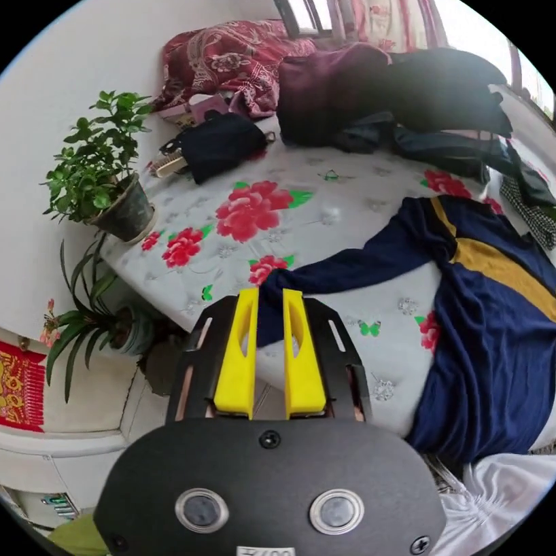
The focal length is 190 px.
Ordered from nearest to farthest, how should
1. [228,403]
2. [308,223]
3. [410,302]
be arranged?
[228,403]
[410,302]
[308,223]

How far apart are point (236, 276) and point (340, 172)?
0.344 m

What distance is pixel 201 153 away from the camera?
496 mm

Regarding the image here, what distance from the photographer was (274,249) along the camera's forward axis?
1.102 feet

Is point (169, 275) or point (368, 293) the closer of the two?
point (368, 293)

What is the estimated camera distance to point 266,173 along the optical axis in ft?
1.523

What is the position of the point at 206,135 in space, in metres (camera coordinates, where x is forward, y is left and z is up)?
(0.509, 0.228, 0.472)

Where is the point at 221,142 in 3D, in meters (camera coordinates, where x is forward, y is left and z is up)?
(0.503, 0.174, 0.427)

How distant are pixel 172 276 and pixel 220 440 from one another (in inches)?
15.00

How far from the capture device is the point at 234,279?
0.323 meters

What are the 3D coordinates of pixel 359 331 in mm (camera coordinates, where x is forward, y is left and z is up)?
(244, -113, -72)

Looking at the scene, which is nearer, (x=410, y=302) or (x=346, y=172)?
(x=410, y=302)

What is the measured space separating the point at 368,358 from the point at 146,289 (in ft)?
1.454

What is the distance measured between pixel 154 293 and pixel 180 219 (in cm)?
21.1

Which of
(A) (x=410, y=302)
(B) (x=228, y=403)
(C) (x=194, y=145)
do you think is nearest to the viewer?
(B) (x=228, y=403)

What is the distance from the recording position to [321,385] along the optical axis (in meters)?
0.066

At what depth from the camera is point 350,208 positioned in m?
0.347

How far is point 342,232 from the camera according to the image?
1.064 ft

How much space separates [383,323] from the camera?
0.241 meters

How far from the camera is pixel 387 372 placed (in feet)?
0.686

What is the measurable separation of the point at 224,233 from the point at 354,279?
0.267m

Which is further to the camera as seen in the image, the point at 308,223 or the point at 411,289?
the point at 308,223

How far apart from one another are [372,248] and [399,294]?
8.7 centimetres
